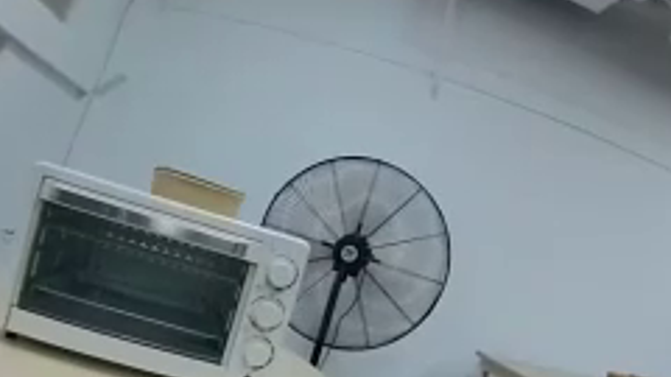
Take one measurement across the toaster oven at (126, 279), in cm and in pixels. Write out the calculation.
True size ≈ 40.6 cm
Edges: (19, 248), (285, 325)
Apparent size = √((285 - 19)² + (325 - 248)²) = 277 px
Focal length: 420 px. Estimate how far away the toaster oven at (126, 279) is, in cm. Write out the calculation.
Depth = focal length × true size / apparent size = 420 × 40.6 / 277 = 61.6 cm
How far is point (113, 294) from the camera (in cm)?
59.8
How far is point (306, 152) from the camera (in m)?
2.16
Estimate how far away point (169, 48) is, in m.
2.18
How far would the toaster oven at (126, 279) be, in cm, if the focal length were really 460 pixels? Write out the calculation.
Depth = focal length × true size / apparent size = 460 × 40.6 / 277 = 67.4 cm
